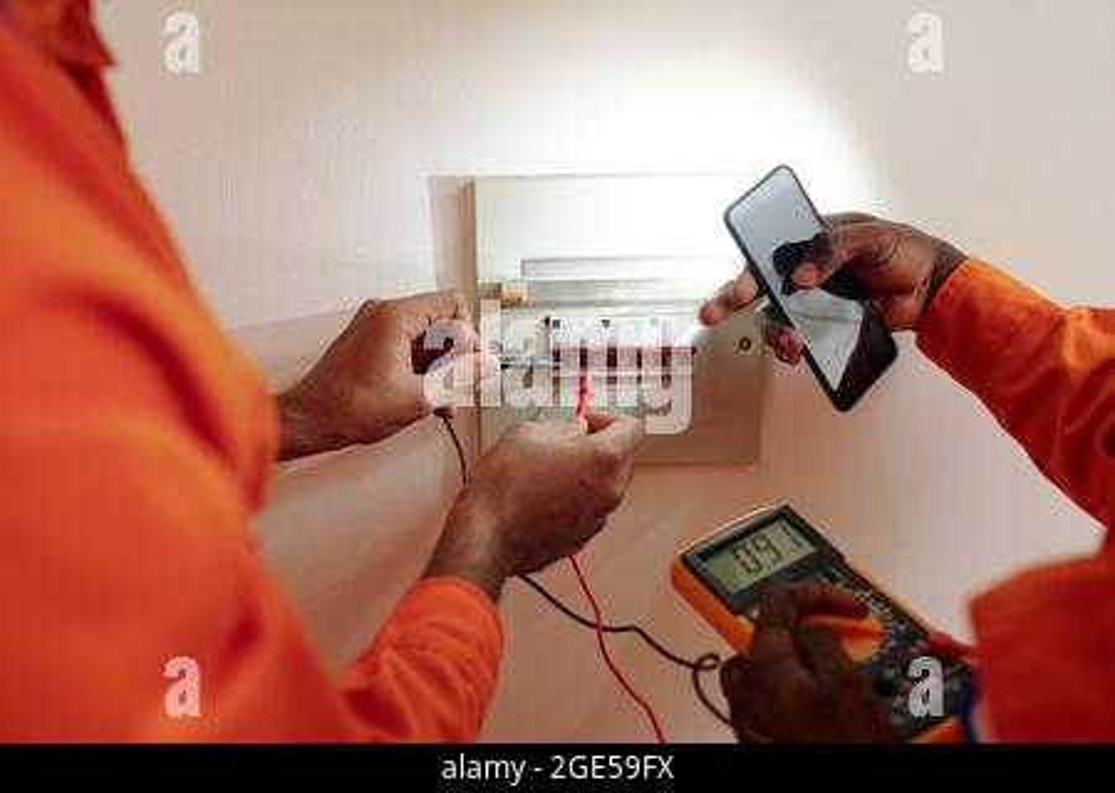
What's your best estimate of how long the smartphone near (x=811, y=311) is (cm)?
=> 14.1 centimetres end to end.
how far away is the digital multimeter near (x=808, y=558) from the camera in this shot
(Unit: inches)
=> It's 32.0 inches away.
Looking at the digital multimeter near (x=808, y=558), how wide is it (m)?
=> The digital multimeter near (x=808, y=558): about 0.078 metres.
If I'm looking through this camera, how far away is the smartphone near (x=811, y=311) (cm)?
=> I'd estimate 86.0 centimetres.
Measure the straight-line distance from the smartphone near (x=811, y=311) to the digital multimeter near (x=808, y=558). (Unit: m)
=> The distance is about 0.155 metres.
